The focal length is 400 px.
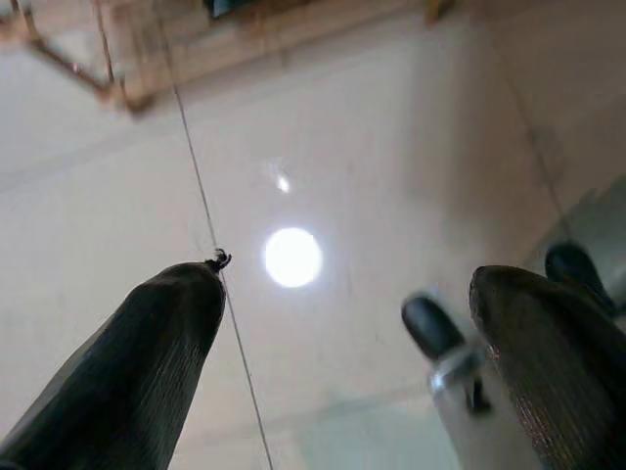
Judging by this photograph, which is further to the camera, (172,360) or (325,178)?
(325,178)

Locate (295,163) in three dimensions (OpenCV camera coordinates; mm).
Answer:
(-36, -124, 702)

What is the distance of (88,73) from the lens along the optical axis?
0.70 metres

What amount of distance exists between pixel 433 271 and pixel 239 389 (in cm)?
38.1

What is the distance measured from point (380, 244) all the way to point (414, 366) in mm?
207

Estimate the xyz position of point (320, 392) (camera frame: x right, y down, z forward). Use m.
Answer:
(0.006, 0.262, 0.659)

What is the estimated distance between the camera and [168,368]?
0.223 ft

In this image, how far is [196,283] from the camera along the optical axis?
0.08m

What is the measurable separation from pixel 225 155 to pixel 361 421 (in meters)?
0.51

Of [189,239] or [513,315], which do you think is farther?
[189,239]

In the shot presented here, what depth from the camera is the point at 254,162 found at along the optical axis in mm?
708

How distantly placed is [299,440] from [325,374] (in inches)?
4.58

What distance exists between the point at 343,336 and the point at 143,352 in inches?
24.48

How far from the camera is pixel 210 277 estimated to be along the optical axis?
0.294 feet

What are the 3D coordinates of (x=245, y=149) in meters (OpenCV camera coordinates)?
(-0.127, -0.151, 0.711)

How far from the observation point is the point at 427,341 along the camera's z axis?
615mm

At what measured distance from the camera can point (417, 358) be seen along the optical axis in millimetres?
650

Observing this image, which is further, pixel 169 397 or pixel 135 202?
pixel 135 202

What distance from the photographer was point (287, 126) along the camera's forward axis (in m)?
0.71

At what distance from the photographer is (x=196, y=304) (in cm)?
8.0

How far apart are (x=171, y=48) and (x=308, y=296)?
50.5cm
